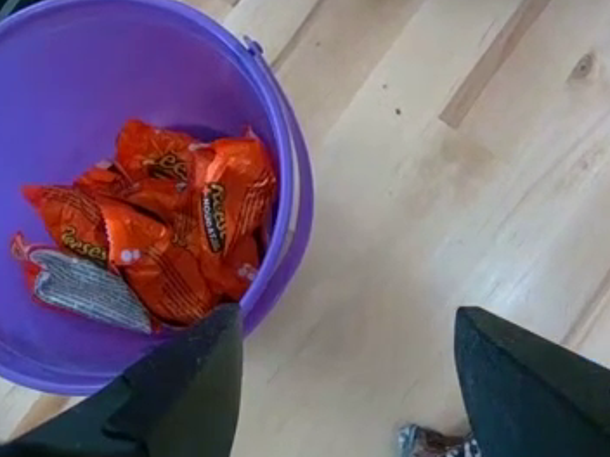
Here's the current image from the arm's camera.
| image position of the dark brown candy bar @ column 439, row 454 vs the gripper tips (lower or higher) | lower |
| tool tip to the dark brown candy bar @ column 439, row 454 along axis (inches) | 5 |
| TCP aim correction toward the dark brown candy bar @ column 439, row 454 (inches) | 2 right / 5 down |
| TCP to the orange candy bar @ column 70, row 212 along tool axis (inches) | 6 |
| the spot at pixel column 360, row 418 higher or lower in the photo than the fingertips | lower |
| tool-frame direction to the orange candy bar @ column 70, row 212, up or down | down |
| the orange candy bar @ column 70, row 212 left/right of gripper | left |
